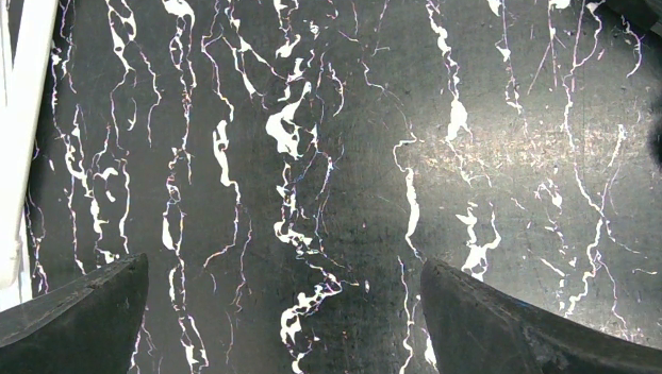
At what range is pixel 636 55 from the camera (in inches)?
12.21

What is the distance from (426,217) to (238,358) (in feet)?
0.60

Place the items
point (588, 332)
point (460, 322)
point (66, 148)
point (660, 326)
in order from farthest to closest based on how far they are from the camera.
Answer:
point (66, 148) → point (660, 326) → point (460, 322) → point (588, 332)

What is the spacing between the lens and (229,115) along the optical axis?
36.3 cm

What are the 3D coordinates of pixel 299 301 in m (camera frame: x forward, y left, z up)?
(0.346, 0.024, -0.087)

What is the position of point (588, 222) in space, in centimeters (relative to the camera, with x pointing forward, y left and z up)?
(31.2, -16.6, -2.4)

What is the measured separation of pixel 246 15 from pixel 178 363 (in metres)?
0.29

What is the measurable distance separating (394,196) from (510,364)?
9.69 inches

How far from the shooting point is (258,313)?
0.35 meters

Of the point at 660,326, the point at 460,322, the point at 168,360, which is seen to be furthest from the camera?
the point at 168,360

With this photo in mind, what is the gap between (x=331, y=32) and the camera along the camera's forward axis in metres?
0.35

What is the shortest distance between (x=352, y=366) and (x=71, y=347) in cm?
27.3

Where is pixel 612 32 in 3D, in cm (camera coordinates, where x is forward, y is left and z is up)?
(31.3, -17.8, 9.8)

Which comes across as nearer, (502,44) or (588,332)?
(588,332)

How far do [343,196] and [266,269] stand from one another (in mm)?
82

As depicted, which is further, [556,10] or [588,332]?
[556,10]

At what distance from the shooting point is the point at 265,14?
35.9cm

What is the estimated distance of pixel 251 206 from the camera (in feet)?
1.17

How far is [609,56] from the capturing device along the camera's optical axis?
0.31m

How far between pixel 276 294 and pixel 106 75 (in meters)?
0.24

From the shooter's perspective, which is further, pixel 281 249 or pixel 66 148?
pixel 66 148

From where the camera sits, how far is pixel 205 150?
36.5cm

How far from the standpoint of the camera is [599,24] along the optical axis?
1.033ft
